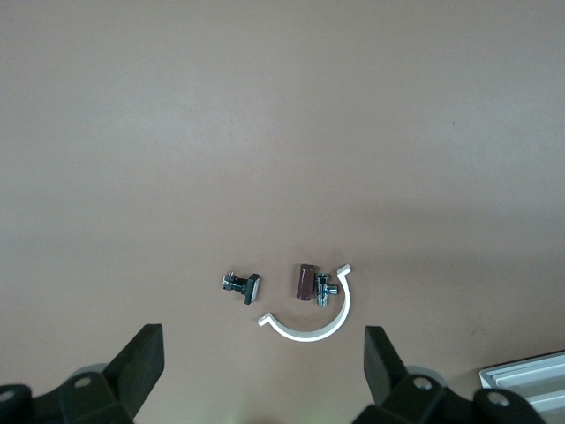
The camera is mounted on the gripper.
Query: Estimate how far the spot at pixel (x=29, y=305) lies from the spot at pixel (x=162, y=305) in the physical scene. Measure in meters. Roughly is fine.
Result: 0.27m
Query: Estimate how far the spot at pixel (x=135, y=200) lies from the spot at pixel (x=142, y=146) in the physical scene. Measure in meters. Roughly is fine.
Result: 0.10m
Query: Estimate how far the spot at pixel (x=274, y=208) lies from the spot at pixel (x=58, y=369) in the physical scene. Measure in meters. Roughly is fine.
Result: 0.56m
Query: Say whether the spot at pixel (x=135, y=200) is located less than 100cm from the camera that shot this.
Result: Yes
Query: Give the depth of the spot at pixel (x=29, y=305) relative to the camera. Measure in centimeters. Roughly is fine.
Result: 68cm
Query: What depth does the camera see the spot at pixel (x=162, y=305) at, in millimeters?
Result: 664mm
